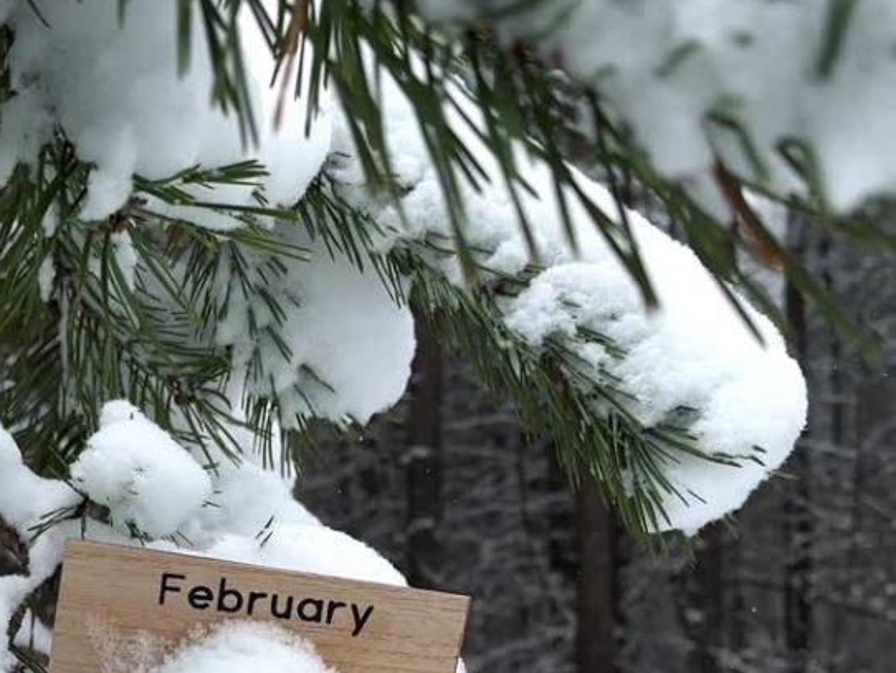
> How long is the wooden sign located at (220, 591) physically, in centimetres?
12.7
